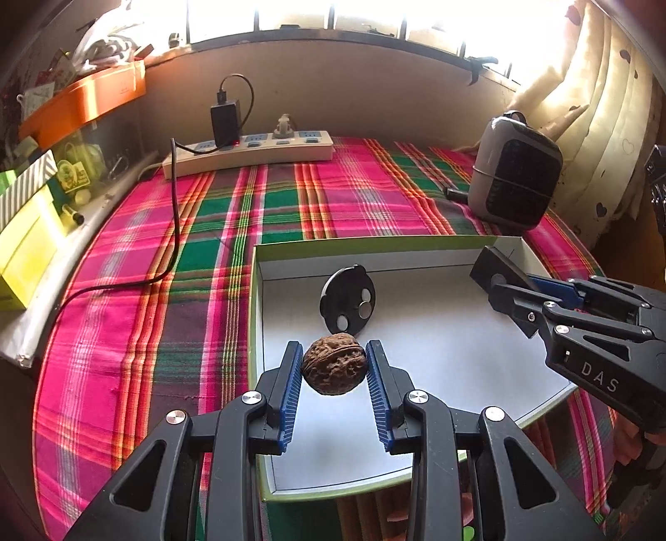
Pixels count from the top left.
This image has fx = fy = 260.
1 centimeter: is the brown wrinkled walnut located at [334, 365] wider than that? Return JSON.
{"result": true}
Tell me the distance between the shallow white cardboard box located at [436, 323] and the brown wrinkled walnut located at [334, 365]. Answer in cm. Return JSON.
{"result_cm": 10.0}
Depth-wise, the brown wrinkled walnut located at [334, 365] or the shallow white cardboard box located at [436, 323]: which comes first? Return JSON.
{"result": "brown wrinkled walnut"}
